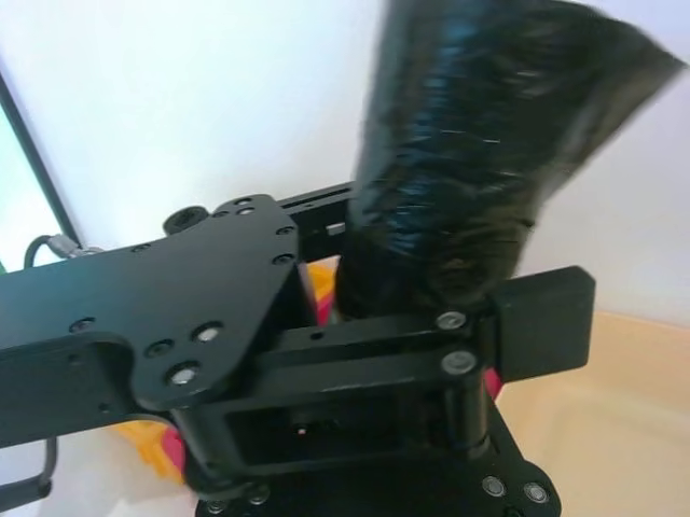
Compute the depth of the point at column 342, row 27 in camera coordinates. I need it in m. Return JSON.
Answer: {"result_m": 0.346}
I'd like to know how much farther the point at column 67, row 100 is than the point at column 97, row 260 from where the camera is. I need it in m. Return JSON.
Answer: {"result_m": 0.487}
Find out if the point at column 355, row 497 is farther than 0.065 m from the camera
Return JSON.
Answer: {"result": true}
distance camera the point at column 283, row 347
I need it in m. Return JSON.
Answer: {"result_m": 0.086}
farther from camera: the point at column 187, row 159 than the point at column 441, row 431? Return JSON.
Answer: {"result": true}
